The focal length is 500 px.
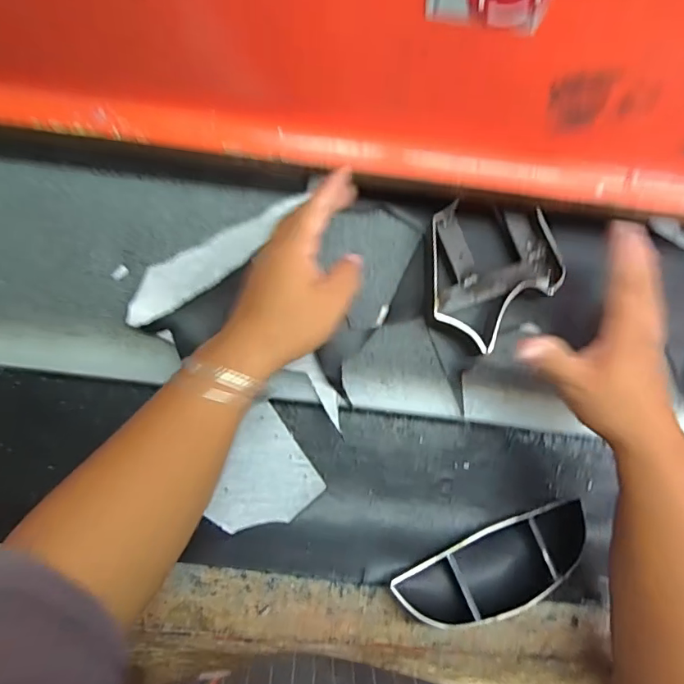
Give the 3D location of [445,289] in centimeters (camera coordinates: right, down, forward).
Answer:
(8.8, -4.4, 42.7)

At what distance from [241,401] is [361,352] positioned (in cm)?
13.1

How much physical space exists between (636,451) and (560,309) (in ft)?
0.551

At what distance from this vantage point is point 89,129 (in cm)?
37.3

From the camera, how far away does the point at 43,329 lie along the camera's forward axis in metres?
0.409

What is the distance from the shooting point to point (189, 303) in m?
0.415

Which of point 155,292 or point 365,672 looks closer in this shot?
point 365,672

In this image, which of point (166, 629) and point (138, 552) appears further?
point (166, 629)

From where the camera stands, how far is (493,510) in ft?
1.475

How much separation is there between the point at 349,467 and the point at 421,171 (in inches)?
10.06

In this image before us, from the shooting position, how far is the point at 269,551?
1.355 feet

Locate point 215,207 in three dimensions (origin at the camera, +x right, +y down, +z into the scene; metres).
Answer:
(-0.112, -0.118, 0.442)

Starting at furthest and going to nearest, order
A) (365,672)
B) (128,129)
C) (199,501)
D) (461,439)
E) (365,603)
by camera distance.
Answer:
(461,439) → (365,603) → (128,129) → (199,501) → (365,672)

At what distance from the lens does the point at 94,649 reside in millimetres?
253

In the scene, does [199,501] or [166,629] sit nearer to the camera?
[199,501]

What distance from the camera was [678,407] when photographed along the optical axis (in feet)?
1.473

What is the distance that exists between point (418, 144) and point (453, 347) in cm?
17.0

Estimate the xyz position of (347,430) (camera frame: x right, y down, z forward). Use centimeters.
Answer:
(0.5, 7.9, 45.0)

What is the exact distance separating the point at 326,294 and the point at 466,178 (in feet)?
0.499

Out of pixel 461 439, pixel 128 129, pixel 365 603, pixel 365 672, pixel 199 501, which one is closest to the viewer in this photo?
pixel 365 672

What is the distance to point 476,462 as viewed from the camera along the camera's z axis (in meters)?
0.456

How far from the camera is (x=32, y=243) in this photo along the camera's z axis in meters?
0.406

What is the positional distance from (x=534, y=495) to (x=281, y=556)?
0.232 meters
